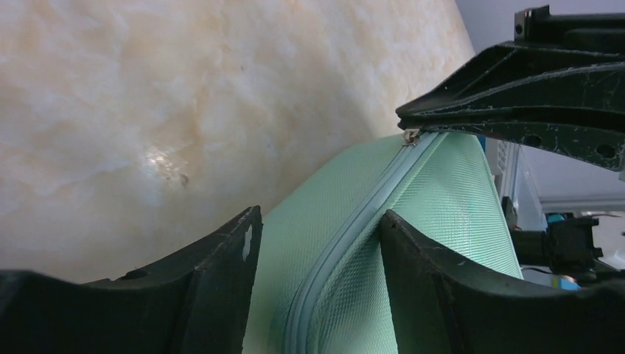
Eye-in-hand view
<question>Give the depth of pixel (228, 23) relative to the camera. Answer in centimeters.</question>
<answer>about 20.8 cm</answer>
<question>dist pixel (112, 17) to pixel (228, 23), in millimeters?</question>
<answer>about 70 mm</answer>
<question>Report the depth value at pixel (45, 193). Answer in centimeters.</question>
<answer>about 13.3 cm</answer>
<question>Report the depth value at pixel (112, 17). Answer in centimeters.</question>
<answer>about 15.8 cm</answer>
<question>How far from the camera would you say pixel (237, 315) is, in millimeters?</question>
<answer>about 107 mm</answer>
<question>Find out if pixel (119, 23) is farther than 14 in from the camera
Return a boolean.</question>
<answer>false</answer>
